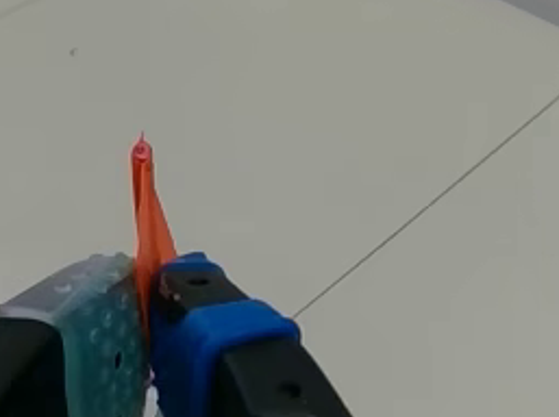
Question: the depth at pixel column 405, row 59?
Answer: about 46.0cm

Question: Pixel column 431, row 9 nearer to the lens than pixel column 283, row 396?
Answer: no

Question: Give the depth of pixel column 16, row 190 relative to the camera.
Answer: about 38.1cm

